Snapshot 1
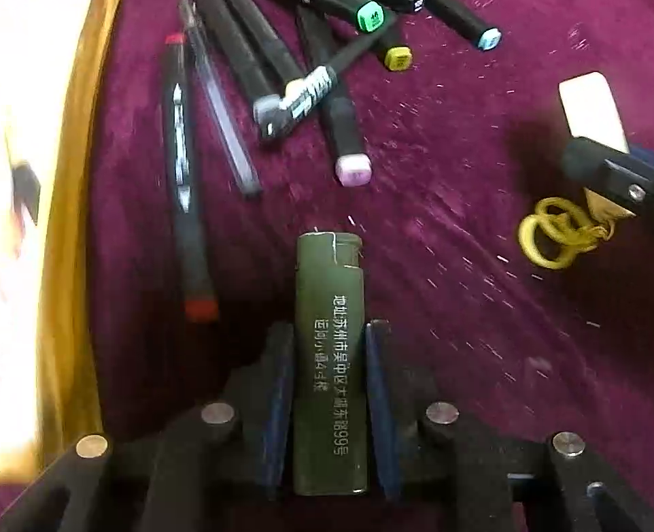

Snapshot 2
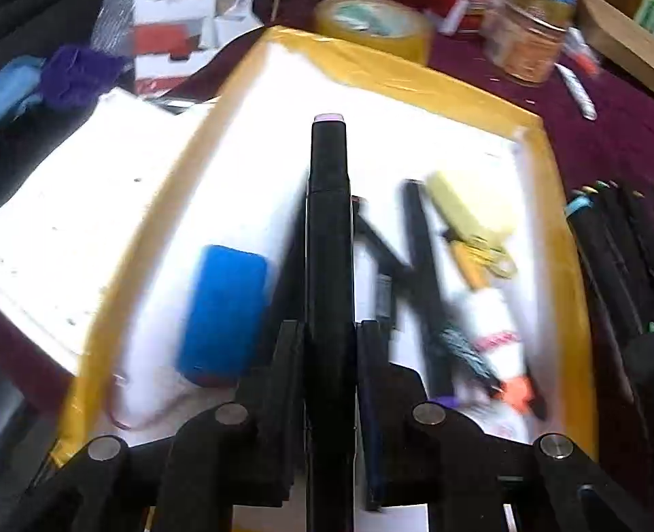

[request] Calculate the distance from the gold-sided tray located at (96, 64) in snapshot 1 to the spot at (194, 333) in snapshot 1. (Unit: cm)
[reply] 13.2 cm
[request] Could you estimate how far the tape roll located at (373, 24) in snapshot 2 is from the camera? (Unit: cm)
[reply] 33.5 cm
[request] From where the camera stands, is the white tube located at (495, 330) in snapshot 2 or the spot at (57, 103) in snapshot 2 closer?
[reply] the white tube located at (495, 330) in snapshot 2
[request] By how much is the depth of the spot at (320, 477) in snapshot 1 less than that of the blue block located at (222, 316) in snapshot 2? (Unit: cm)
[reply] 7.8 cm
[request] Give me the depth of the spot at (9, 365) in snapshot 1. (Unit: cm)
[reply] 11.7 cm
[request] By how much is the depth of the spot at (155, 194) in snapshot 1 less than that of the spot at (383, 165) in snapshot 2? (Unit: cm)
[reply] 11.6 cm
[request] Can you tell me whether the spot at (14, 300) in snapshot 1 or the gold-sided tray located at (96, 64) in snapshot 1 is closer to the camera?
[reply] the spot at (14, 300) in snapshot 1
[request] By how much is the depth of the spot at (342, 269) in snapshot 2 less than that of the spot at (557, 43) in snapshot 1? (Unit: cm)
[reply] 11.4 cm
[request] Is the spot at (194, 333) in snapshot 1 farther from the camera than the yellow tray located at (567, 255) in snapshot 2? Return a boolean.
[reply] false
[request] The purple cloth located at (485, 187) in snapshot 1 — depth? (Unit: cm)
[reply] 18.1 cm
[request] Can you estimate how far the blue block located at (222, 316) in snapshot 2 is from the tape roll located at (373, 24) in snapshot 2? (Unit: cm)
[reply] 29.8 cm
